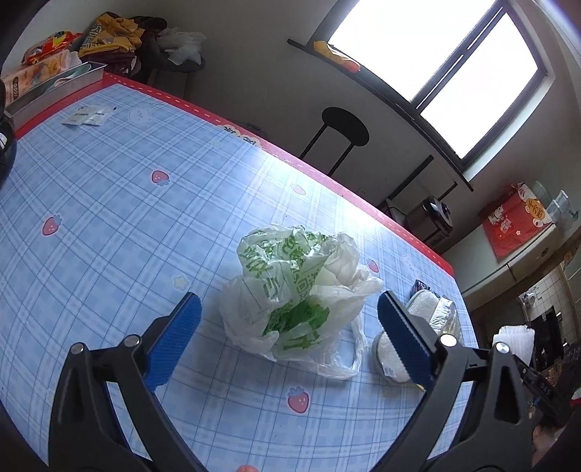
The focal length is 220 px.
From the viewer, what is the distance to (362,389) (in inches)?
8.49

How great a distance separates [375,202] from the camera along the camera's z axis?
1.490 meters

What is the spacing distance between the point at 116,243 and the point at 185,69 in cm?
85.6

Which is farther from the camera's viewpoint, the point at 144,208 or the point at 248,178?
the point at 248,178

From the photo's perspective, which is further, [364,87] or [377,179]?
[377,179]

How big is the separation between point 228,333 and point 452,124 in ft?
5.590

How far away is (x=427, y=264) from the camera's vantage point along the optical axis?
0.490 m

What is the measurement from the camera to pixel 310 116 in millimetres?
1058

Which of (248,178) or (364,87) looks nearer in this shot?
(248,178)

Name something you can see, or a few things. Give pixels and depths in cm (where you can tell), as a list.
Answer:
- blue checked tablecloth (109, 203): 19.3 cm
- metal tray (54, 87)

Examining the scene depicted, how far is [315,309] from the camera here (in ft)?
0.623

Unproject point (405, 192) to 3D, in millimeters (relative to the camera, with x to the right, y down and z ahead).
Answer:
(785, -276, 1389)

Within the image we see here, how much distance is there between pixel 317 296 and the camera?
18.9 centimetres

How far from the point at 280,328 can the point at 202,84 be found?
1213mm

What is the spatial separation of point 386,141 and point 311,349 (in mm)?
1247

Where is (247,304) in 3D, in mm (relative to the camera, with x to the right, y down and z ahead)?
(-32, 52, 154)

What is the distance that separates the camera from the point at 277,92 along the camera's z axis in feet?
3.161

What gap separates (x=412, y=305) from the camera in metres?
0.283
